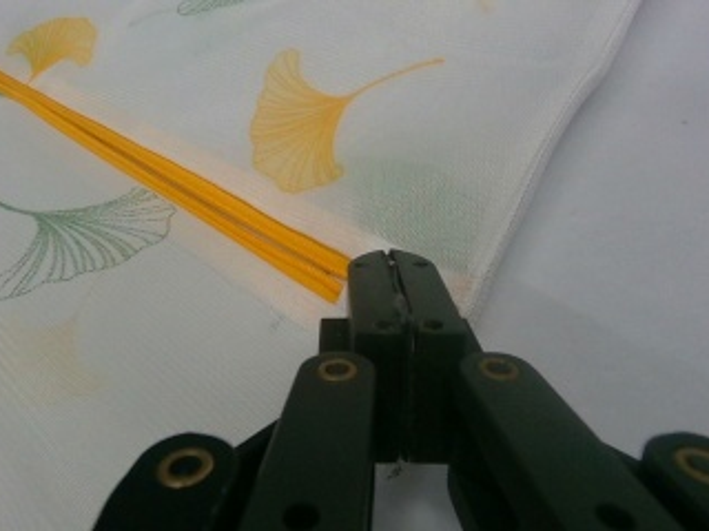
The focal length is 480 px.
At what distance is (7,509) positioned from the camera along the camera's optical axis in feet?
0.359

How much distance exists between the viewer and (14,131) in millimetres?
187

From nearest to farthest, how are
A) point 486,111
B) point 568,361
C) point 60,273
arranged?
point 568,361 → point 486,111 → point 60,273

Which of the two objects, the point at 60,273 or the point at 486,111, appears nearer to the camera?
the point at 486,111

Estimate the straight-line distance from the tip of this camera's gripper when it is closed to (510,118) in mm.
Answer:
56

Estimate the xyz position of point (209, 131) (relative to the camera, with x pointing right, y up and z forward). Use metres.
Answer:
(-0.047, 0.044, 0.155)

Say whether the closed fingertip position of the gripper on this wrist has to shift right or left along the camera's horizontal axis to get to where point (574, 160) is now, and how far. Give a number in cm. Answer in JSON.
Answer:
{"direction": "right", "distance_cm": 4.4}

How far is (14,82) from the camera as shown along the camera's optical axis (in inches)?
8.01

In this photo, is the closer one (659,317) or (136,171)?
(659,317)

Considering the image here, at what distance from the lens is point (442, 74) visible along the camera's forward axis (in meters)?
0.137

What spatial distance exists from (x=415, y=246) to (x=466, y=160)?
0.081 ft

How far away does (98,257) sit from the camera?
14.3 centimetres

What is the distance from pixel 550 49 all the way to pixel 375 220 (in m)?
0.074

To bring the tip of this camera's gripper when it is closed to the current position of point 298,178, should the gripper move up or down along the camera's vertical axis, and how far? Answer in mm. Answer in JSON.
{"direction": "up", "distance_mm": 30}

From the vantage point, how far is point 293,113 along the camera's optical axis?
143 millimetres

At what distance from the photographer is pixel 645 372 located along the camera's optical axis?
0.327 feet

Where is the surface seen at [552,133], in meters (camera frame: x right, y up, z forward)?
(0.046, 0.031, 0.112)

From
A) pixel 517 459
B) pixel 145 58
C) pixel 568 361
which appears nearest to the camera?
pixel 517 459

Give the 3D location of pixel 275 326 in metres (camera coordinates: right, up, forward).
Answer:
(-0.018, -0.014, 0.108)

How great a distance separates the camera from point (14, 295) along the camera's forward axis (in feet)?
0.486

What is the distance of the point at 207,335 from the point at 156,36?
0.450 ft

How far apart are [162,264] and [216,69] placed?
0.258 feet

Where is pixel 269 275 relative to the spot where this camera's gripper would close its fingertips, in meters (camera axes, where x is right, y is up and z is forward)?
(-0.028, 0.004, 0.003)

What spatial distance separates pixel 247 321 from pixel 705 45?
133mm

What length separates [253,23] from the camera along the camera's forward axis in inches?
7.00

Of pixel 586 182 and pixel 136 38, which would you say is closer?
pixel 586 182

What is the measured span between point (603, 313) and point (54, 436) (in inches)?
5.16
